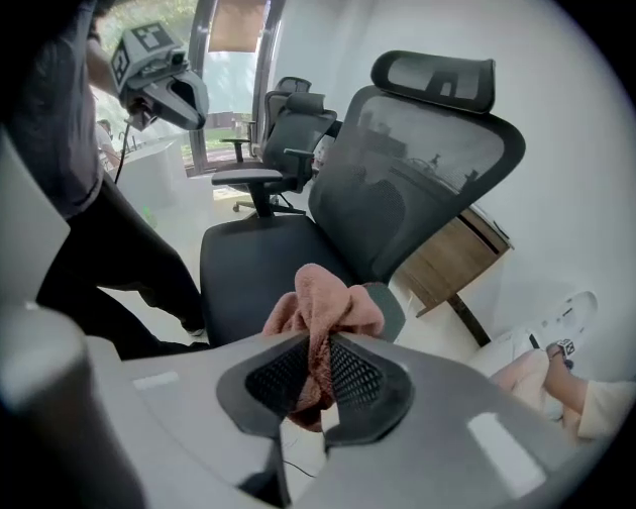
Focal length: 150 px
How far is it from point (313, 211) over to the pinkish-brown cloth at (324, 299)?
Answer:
55 centimeters
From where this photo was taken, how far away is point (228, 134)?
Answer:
158 centimeters
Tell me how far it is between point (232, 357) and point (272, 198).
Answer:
133 centimeters
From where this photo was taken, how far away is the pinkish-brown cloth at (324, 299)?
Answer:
11 centimeters
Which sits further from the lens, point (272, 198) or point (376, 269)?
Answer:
point (272, 198)
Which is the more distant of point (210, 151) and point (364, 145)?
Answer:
point (210, 151)
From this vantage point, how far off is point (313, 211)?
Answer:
62 centimeters
